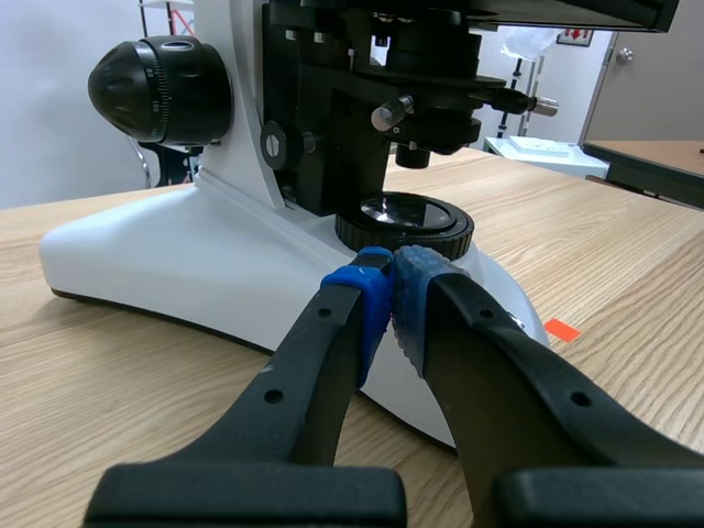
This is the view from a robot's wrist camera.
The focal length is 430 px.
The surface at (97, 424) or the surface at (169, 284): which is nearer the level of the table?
The surface at (97, 424).
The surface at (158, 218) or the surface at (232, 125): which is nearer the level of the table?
The surface at (158, 218).
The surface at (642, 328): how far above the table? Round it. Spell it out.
Zero centimetres.
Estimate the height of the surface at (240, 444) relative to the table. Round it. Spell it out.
Eleven centimetres.
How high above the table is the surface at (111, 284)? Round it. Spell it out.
Three centimetres.
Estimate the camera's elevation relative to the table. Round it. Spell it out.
Fifteen centimetres.
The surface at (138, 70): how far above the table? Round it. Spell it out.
Fourteen centimetres.
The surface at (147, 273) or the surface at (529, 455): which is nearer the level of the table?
The surface at (147, 273).
